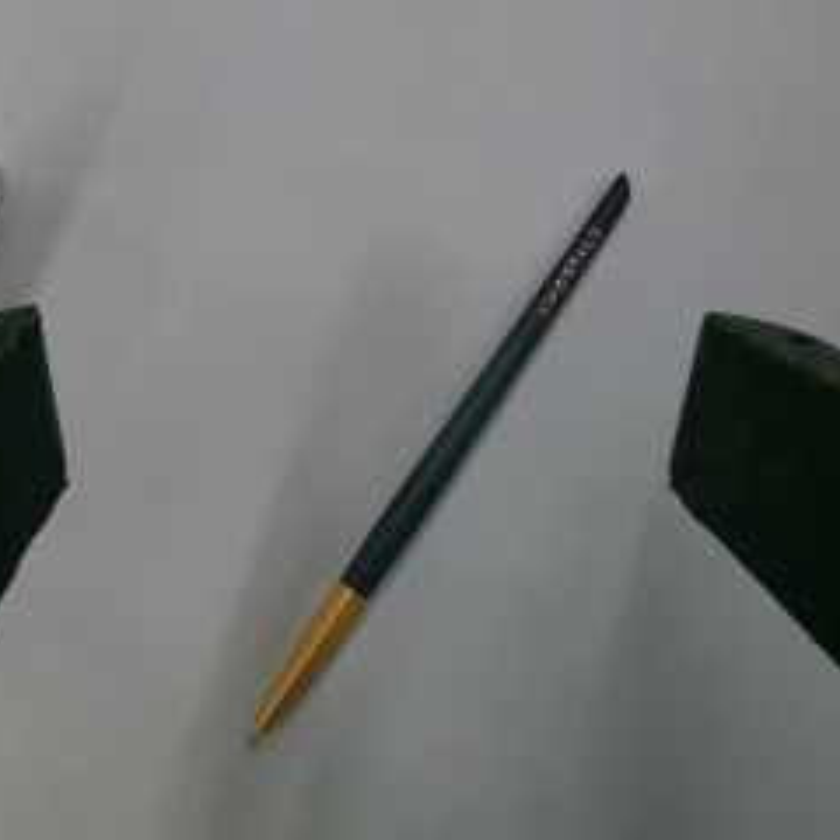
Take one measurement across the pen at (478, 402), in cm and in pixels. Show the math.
Physical size ≈ 14.8 cm
Edge pixels: (251, 744), (628, 179)
Apparent size = √((628 − 251)² + (744 − 179)²) = 679 px
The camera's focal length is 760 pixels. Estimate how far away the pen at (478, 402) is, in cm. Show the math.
Distance = focal length × physical size / apparent size = 760 × 14.8 / 679 = 16.6 cm
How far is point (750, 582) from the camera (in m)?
0.157
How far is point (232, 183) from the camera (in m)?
0.181
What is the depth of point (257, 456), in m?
0.172
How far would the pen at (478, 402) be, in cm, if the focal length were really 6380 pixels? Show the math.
Distance = focal length × physical size / apparent size = 6380 × 14.8 / 679 = 139.1 cm
